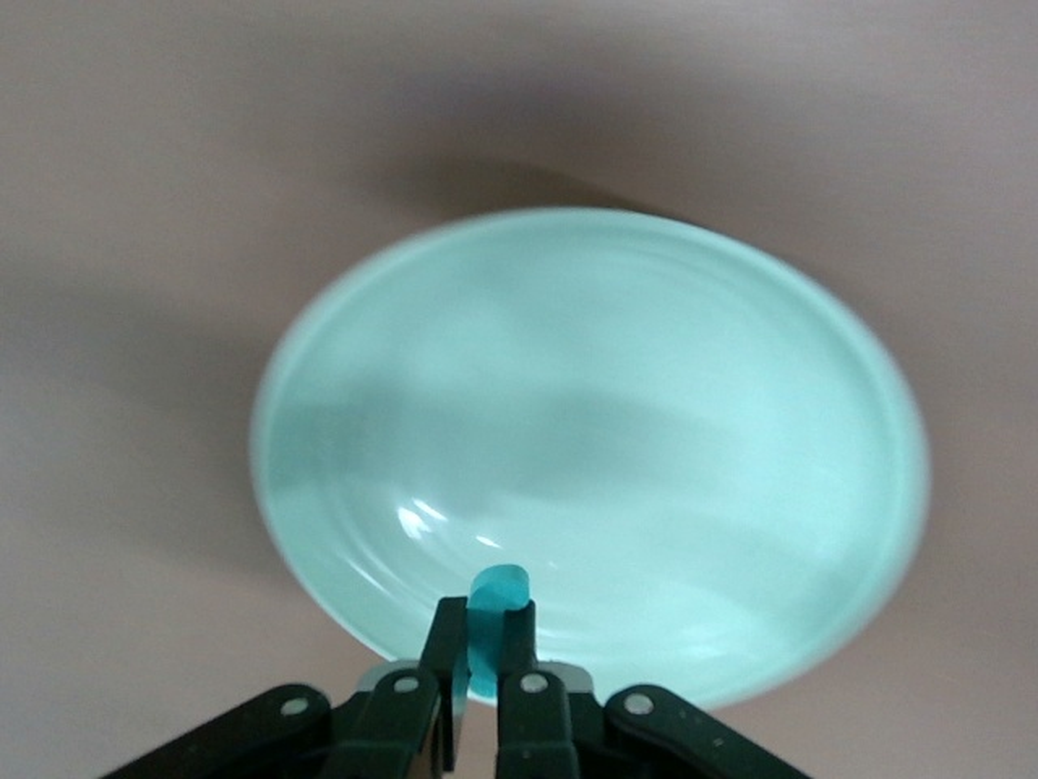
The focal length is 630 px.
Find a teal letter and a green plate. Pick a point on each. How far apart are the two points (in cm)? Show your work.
Teal letter: pixel (497, 593), depth ≈ 14.9 cm
Green plate: pixel (680, 406), depth ≈ 19.1 cm
Difference in the image plane ≈ 6.9 cm
Depth difference = 19.1 - 14.9 = 4.2 cm
Total distance = sqrt(difference in the image plane^2 + depth difference^2) = sqrt(6.9^2 + 4.2^2) = 8.1 cm
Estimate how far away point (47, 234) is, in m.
0.188
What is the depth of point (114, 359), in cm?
21.0
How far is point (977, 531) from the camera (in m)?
0.212
